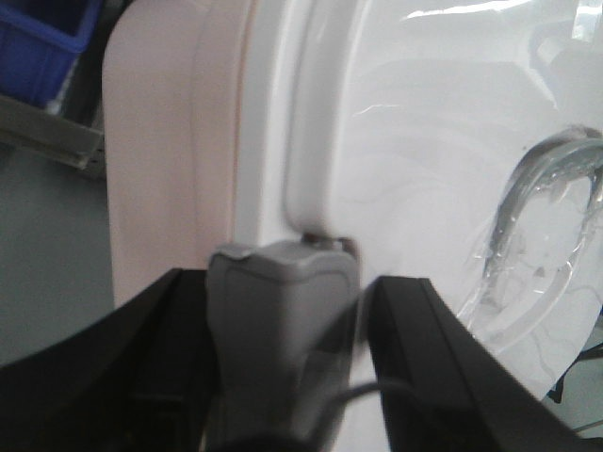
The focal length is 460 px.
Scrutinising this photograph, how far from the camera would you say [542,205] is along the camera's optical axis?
18.9 cm

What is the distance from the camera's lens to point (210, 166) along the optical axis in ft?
0.361

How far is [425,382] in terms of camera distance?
0.076m

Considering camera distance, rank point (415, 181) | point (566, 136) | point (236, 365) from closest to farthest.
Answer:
point (236, 365), point (415, 181), point (566, 136)

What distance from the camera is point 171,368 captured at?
0.081 m

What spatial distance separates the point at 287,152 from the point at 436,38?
0.171 ft

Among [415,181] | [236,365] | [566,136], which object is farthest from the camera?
[566,136]

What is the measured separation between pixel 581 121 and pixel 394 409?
6.18 inches

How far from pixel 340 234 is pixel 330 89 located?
1.34 inches

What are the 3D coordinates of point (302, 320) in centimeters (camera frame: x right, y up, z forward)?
(0.2, -2.4, 9.5)

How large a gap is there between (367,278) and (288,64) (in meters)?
0.055

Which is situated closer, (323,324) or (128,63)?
(323,324)

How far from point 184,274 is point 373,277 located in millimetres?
47

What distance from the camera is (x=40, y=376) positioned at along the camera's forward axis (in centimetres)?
6.6

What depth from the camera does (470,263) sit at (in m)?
0.172

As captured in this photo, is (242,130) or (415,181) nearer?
(242,130)

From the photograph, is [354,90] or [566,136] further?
[566,136]

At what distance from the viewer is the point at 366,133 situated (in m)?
0.116

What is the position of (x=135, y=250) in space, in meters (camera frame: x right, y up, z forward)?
(-0.050, -0.015, 0.150)

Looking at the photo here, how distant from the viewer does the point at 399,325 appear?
9.2 cm

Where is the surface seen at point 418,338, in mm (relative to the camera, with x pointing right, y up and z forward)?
(24, -25, 88)

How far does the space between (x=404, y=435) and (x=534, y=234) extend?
0.143 meters

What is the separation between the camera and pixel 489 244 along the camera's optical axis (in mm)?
177
